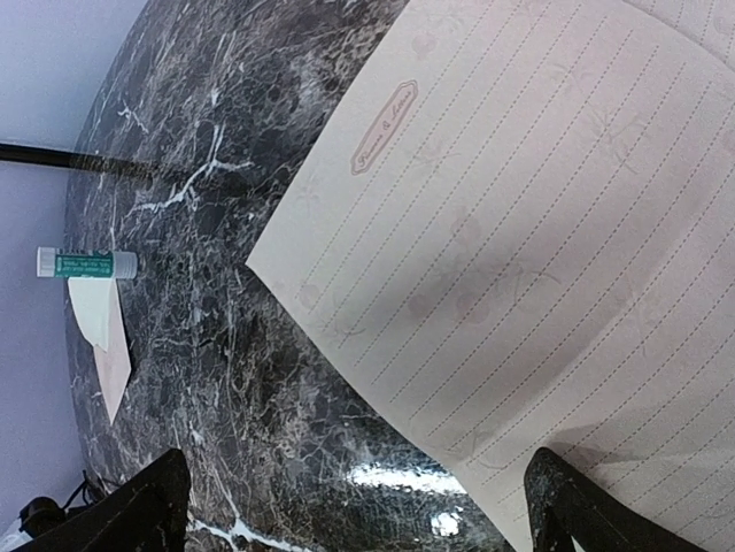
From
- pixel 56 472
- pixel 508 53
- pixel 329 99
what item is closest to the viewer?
pixel 508 53

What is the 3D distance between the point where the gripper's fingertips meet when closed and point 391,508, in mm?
48

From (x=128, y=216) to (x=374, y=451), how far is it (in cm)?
32.4

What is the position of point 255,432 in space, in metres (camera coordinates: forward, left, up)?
(0.182, 0.050, -0.078)

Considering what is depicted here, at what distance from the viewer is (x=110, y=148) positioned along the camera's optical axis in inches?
16.18

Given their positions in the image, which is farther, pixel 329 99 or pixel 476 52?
pixel 329 99

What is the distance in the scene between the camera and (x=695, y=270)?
7.0 cm

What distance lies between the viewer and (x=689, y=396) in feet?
0.226

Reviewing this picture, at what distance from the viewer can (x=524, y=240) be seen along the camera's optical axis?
101 millimetres

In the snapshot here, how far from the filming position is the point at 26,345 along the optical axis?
24.12 inches

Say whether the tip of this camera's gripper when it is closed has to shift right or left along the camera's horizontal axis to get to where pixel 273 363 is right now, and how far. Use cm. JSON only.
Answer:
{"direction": "left", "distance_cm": 3.7}

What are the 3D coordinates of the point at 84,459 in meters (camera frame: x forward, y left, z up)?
(0.604, 0.550, -0.368)

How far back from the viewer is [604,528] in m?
0.055

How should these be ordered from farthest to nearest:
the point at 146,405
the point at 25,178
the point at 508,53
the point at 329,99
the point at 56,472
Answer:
the point at 25,178
the point at 56,472
the point at 146,405
the point at 329,99
the point at 508,53

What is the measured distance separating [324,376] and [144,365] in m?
0.222

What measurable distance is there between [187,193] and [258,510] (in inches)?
7.72

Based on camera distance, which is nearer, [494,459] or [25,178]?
[494,459]

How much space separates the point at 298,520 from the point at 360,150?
165 millimetres

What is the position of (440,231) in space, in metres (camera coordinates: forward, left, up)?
(0.118, -0.026, 0.014)

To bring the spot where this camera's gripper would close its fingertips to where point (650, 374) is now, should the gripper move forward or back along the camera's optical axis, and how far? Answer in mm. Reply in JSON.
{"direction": "back", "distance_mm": 17}

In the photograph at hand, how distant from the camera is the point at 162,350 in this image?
26.1 cm

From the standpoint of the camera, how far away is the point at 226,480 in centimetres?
20.3

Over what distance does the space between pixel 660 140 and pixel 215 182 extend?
0.688 feet

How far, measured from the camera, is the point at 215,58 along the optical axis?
22.8cm

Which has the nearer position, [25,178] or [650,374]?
[650,374]

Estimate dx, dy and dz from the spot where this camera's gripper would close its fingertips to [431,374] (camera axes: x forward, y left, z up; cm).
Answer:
(2.4, -2.3, 2.2)

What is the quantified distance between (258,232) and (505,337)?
4.81 inches
